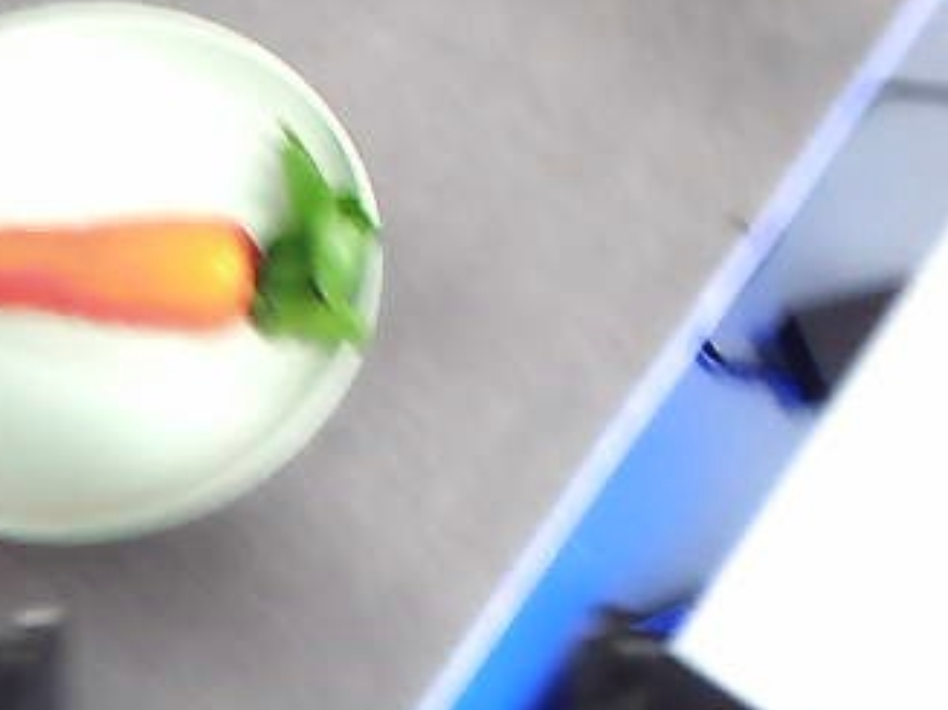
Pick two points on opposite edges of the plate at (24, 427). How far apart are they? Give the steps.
Physical size ≈ 19.8 cm
Edges: (43, 539), (102, 3)
Size in the image = √((102 − 43)² + (539 − 3)²) = 539 px
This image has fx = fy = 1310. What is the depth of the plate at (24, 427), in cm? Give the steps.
Distance from the camera = focal length × physical size ÷ size in the image = 1310 × 19.8 ÷ 539 = 48.1 cm
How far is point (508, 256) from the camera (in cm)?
46.6
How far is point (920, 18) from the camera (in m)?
0.51
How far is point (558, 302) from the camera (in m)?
0.46
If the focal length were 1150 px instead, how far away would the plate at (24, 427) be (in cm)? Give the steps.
Distance from the camera = focal length × physical size ÷ size in the image = 1150 × 19.8 ÷ 539 = 42.2 cm
